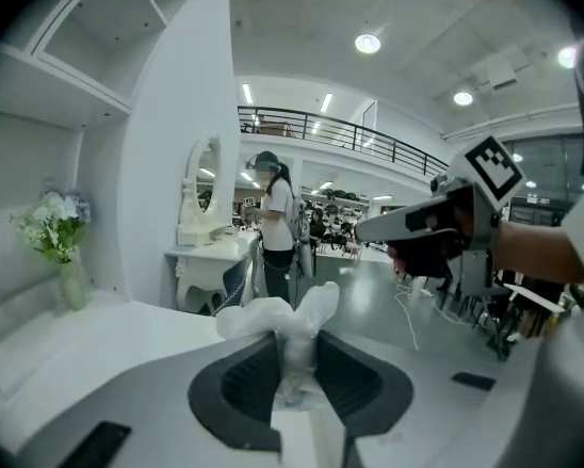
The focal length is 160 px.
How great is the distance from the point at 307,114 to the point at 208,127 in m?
3.55

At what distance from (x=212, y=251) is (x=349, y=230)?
3.91m

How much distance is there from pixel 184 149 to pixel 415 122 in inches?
251.49

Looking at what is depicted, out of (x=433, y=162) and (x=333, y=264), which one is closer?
(x=333, y=264)

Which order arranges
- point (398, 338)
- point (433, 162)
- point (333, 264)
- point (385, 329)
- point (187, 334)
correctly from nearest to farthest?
point (187, 334) < point (398, 338) < point (385, 329) < point (333, 264) < point (433, 162)

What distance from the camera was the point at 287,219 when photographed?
125.8cm

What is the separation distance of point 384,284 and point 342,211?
218.8 cm

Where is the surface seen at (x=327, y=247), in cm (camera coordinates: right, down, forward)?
(100.7, 38.5, 441.7)

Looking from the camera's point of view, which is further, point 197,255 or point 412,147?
point 412,147

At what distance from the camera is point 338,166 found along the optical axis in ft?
12.44

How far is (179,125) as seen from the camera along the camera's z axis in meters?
0.75

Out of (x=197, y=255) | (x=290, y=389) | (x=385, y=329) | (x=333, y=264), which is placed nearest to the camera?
(x=290, y=389)

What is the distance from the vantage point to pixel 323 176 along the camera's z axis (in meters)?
4.59

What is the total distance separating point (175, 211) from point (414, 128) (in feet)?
21.10

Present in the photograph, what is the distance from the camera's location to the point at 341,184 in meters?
5.03

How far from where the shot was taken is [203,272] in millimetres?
865

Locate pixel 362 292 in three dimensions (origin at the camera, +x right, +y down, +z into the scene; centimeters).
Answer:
(110.1, 89.9, 224.1)

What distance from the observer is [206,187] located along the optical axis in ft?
4.64

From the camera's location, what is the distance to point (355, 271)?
3.25 metres

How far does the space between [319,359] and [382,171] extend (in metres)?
4.74

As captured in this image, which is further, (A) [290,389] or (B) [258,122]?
(B) [258,122]

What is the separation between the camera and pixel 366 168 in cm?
377.8

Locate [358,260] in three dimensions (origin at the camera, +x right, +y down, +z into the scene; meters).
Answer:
(1.880, 0.735, 4.248)
